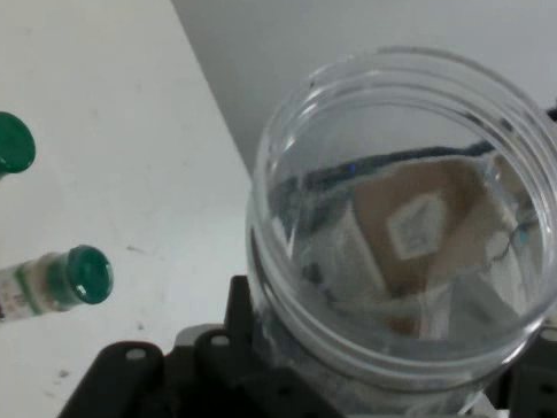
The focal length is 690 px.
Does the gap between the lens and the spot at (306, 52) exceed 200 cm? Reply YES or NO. NO
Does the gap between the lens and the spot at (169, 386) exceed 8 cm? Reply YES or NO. YES
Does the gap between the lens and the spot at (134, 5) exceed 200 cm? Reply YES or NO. NO
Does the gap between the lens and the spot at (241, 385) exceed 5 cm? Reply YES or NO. YES
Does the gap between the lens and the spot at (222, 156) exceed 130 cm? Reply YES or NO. NO
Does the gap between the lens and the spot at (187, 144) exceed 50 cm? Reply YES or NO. YES
